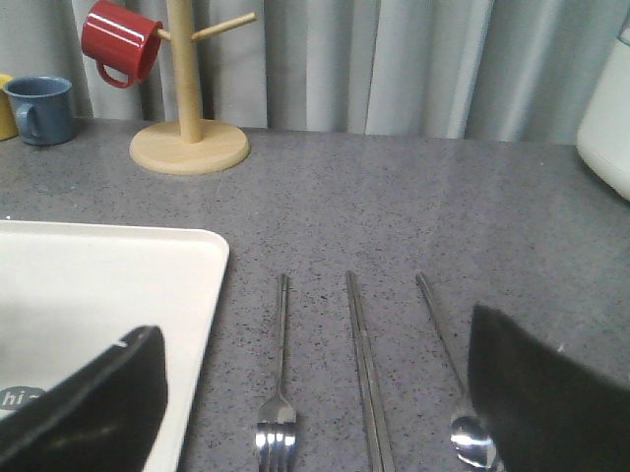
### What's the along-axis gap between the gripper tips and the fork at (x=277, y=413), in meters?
0.152 m

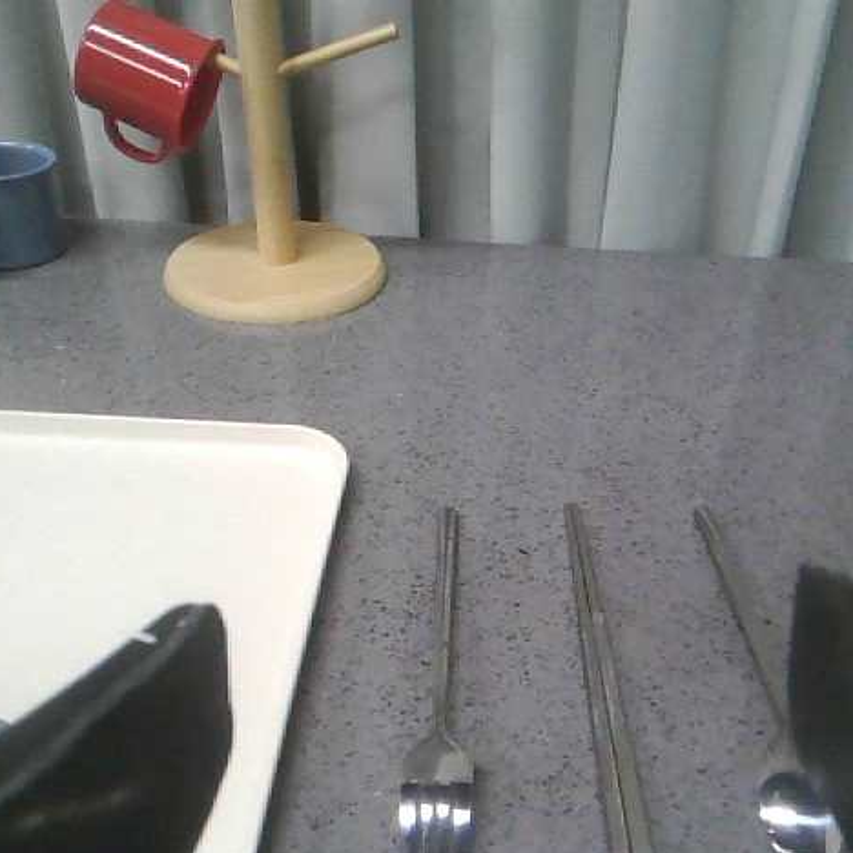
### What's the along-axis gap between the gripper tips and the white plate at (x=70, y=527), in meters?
0.265 m

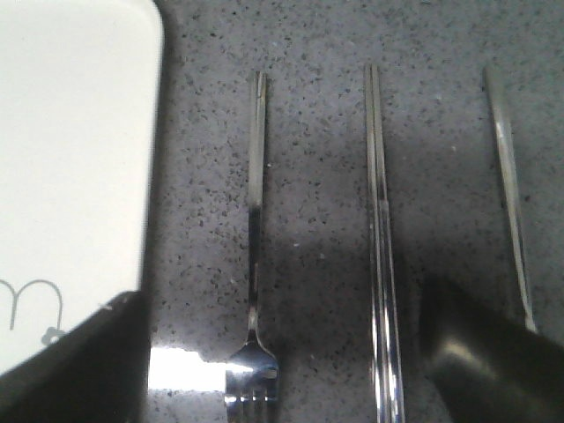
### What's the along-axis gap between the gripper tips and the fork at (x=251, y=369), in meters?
0.060 m

